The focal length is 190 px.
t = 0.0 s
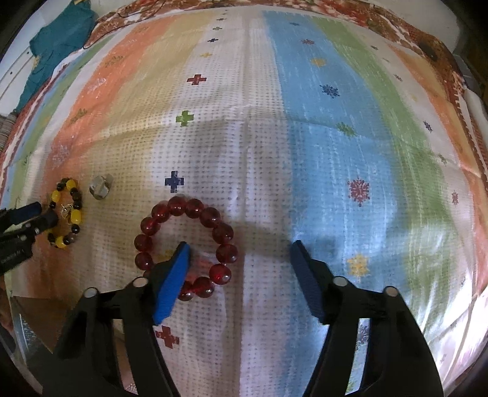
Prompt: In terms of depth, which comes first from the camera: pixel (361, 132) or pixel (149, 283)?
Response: pixel (149, 283)

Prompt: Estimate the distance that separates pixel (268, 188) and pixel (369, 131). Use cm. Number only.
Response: 12.5

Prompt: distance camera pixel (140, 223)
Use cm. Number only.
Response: 12.4

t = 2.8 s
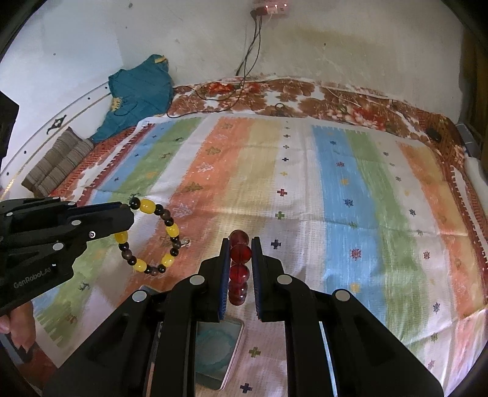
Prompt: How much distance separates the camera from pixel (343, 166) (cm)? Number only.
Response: 42.0

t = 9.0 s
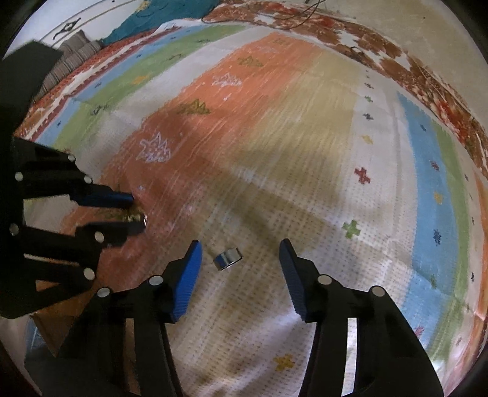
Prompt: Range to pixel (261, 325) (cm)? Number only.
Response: 10.7

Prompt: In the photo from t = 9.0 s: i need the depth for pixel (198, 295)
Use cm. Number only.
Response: 11.6

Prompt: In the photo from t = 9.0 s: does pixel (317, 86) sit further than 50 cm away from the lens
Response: Nope.

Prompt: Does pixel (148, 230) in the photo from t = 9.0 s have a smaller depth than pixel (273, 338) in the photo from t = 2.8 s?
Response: Yep.

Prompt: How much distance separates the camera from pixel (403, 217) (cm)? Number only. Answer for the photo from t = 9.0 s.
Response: 13.8

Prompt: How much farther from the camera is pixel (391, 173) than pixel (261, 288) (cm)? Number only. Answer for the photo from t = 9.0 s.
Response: 4.1

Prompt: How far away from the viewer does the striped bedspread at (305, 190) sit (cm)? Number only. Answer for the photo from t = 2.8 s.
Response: 37.4

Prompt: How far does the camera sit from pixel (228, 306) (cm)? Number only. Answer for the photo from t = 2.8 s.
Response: 24.0

